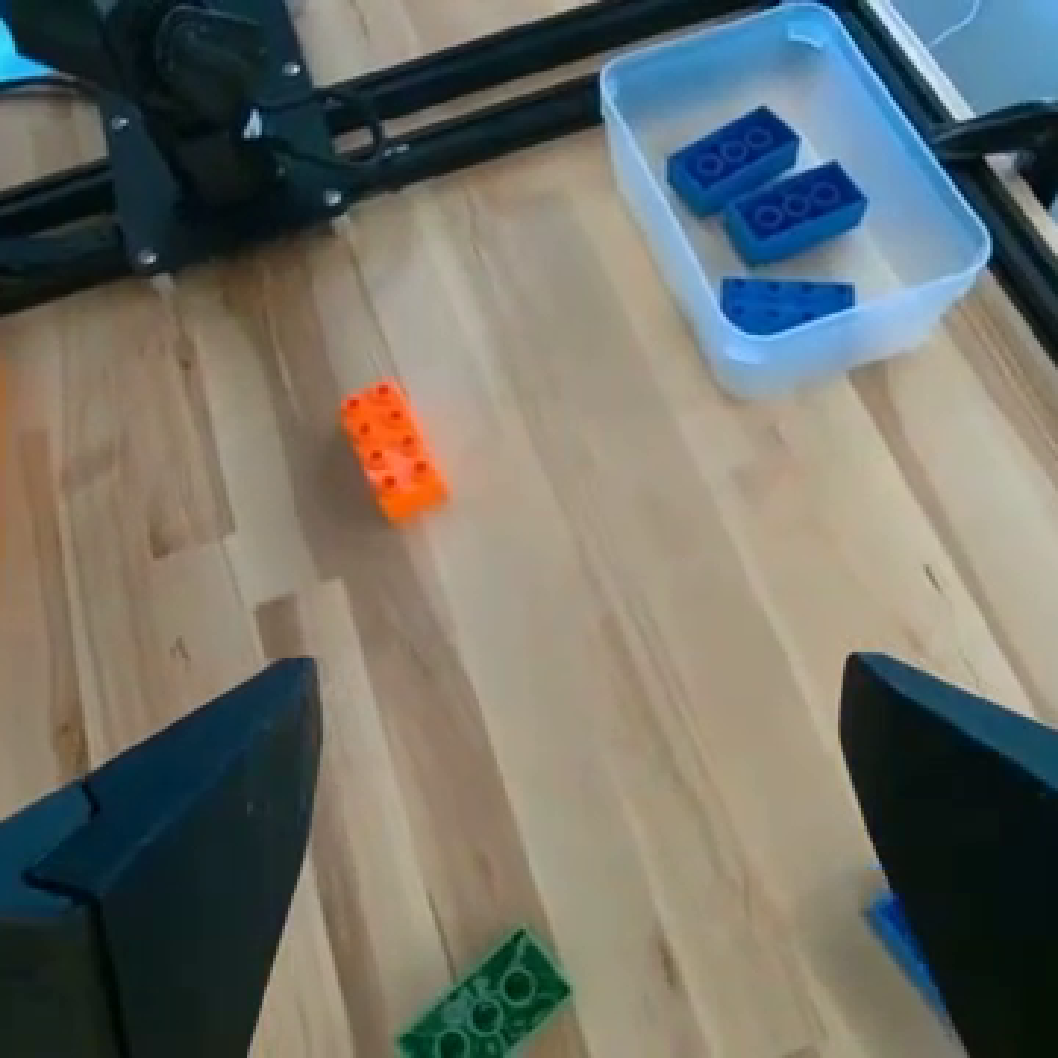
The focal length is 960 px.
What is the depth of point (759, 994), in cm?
36.6
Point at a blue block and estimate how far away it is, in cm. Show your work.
Location: (786, 218)
Edge pixels: (734, 240), (855, 188)
Apparent size = √((855 - 734)² + (240 - 188)²) = 132 px
True size ≈ 6.8 cm
Depth = focal length · true size / apparent size = 960 · 6.8 / 132 = 49.5 cm
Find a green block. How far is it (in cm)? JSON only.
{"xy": [492, 1012], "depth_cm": 35.7}
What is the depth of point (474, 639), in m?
0.433
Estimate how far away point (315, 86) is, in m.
0.576
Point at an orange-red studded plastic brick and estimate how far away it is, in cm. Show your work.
Location: (374, 412)
Edge pixels: (365, 391), (419, 509)
Apparent size = √((419 - 365)² + (509 - 391)²) = 130 px
True size ≈ 6.5 cm
Depth = focal length · true size / apparent size = 960 · 6.5 / 130 = 48.0 cm
